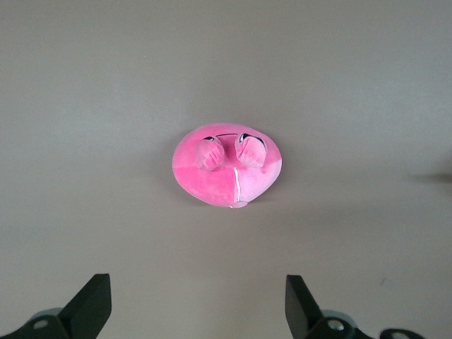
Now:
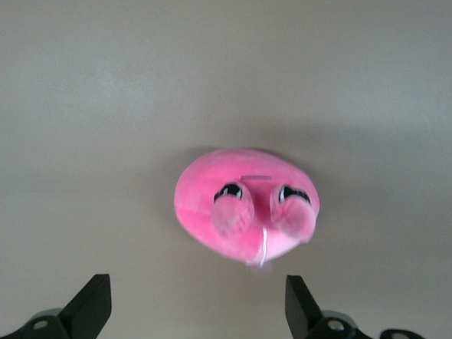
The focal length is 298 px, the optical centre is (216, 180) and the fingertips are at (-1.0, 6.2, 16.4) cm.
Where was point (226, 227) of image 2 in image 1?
[203, 161]
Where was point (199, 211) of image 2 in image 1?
[189, 165]
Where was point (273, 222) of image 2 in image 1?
[238, 158]
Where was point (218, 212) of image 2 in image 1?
[198, 153]
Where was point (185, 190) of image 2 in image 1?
[179, 154]
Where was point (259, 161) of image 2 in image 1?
[229, 125]
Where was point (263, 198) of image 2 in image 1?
[231, 146]
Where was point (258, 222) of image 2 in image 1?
[229, 163]
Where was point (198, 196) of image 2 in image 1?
[187, 155]
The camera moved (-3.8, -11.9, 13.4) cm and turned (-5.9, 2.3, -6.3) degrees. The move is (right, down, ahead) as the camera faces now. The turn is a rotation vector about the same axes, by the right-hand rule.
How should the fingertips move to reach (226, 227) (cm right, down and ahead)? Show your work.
Match in image 1: (203, 161)
Lens distortion: small
With the camera's turn undone = (203, 161) rotated by (5.9, -2.3, 6.3) degrees = (195, 128)
Parallax in y = 128 - 227 = -99 px
Pixels from centre = 128 - 180 = -52 px
Depth = (focal length * move down - pixels from centre * move ahead) / parallax = (298 * (-11.9) - (-52) * 13.4) / (-99) = (-3546.2 - (-696.8)) / (-99) = -2849.4 / (-99) = 28.8 cm
Right of the camera = (x - centre x) * depth / focal length = (226 - 216) * 28.8 / 298 = 1.0 cm
Down from the camera = (y - centre y) * depth / focal length = (227 - 180) * 28.8 / 298 = 4.5 cm
From the fingertips = (right, down, depth) - fingertips = (1.0, 4.5, 28.8) - (-1.0, 6.2, 16.4) = (2.0, -1.7, 12.4) cm
Is that point where the fingertips would close? no
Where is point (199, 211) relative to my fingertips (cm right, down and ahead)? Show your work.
Match in image 1: (189, 165)
Lens distortion: small
With the camera's turn undone = (189, 165) rotated by (5.9, -2.3, 6.3) degrees = (180, 130)
Parallax in y = 130 - 211 = -81 px
Pixels from centre = 130 - 180 = -50 px
Depth = (focal length * move down - pixels from centre * move ahead) / parallax = (298 * (-11.9) - (-50) * 13.4) / (-81) = (-3546.2 - (-670)) / (-81) = -2876.2 / (-81) = 35.5 cm
Right of the camera = (x - centre x) * depth / focal length = (199 - 216) * 35.5 / 298 = -2.0 cm
Down from the camera = (y - centre y) * depth / focal length = (211 - 180) * 35.5 / 298 = 3.7 cm
From the fingertips = (right, down, depth) - fingertips = (-2.0, 3.7, 35.5) - (-1.0, 6.2, 16.4) = (-1.0, -2.5, 19.1) cm
Is that point where the fingertips would close? no
